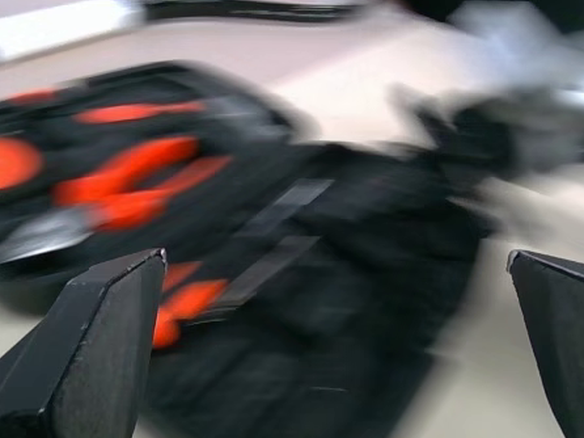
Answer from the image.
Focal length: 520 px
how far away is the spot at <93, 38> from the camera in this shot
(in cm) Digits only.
42.0
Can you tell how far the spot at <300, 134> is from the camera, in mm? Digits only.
354
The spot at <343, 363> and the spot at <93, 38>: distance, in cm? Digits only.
33.8
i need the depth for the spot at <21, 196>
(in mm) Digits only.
240
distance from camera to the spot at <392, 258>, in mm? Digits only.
277
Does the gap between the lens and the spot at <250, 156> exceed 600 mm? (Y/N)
N
